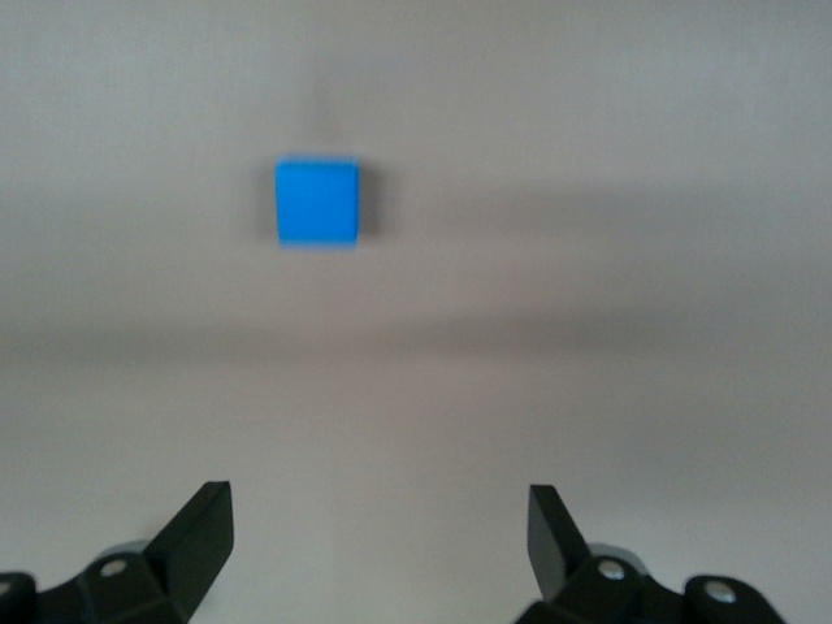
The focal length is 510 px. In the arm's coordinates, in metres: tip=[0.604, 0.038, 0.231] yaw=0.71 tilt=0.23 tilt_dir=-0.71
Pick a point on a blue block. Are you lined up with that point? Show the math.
Blue block: pixel (316, 189)
Spot straight below the gripper: (390, 292)
Offset right in the image ≈ -0.042 m
Offset up in the image ≈ 0.082 m
Image right, in the arm's axes = (cos(yaw), sin(yaw)) = (cos(0.71), sin(0.71)) = (0.758, 0.652)
Image up, in the arm's axes = (-sin(yaw), cos(yaw)) = (-0.652, 0.758)
Move = offset right · image right + offset up · image up = -0.042 · (0.758, 0.652) + 0.082 · (-0.652, 0.758) = (-0.085, 0.035) m
Target = tip + move = (0.604, 0.038) + (-0.085, 0.035) = (0.519, 0.073) m
Distance to move = √((-0.085)² + 0.035²) = 0.092 m
Lined up (within 0.02 m)? 0.092 ≥ 0.02, so no
